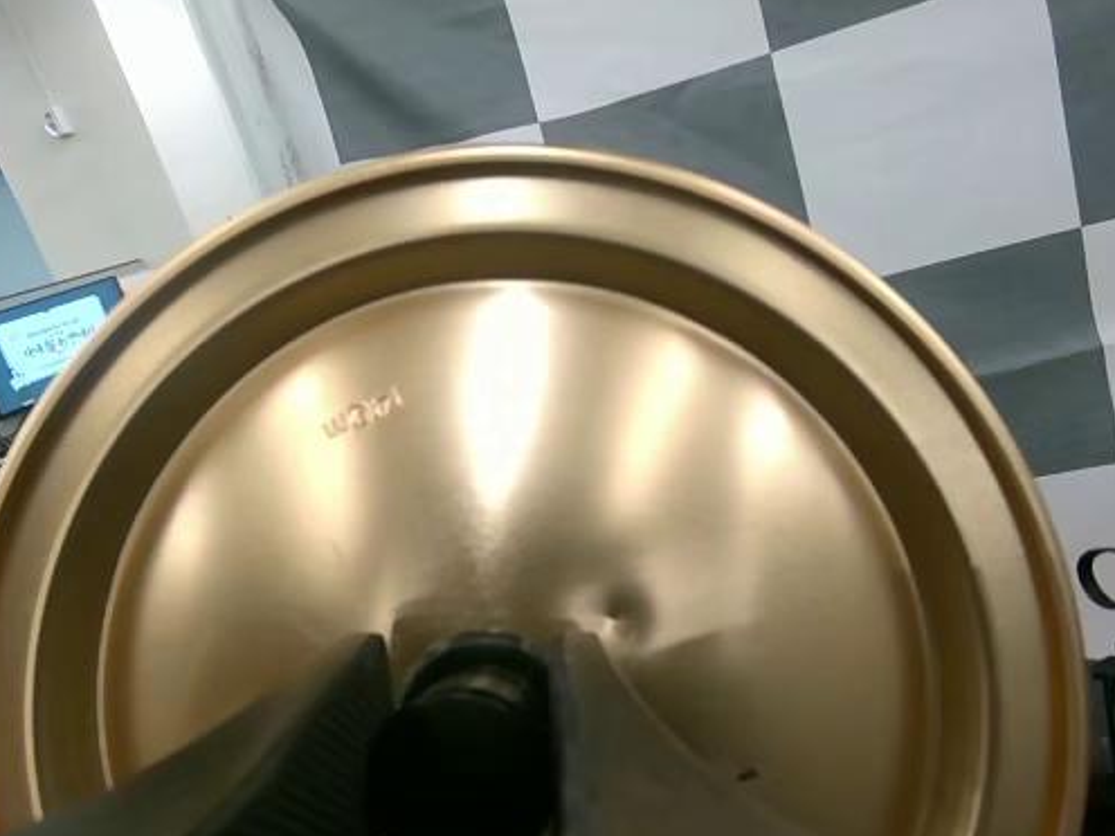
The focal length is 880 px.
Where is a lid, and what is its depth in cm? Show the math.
Position in the image: (536, 392)
Endpoints: (11, 457), (1071, 607)
Size in pixels = sqrt((1071 - 11)^2 + (607 - 457)^2) = 1071 px
Real size ≈ 17.2 cm
Depth = focal length * real size / size in pixels = 880 * 17.2 / 1071 = 14.1 cm
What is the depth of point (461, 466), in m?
0.144
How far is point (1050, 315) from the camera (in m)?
0.565
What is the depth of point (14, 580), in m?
0.145
